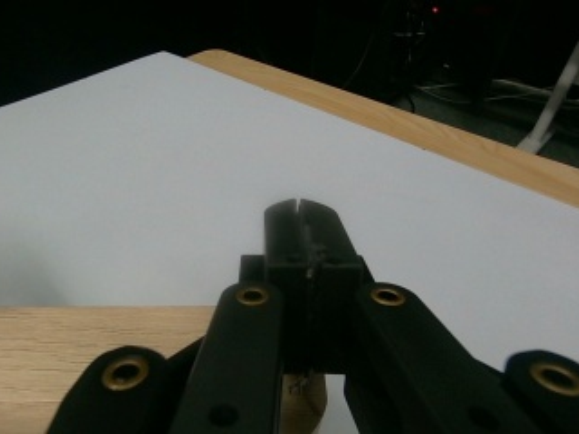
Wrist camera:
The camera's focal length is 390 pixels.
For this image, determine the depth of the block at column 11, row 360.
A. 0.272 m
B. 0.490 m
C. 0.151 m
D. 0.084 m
D. 0.084 m
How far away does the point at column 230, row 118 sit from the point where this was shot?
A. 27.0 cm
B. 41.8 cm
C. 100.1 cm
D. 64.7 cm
B. 41.8 cm
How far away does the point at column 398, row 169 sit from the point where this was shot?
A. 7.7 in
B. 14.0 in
B. 14.0 in
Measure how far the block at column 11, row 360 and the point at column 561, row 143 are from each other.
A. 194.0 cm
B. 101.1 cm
A. 194.0 cm
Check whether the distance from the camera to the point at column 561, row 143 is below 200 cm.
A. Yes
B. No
A. Yes
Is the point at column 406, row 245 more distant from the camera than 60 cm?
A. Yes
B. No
B. No
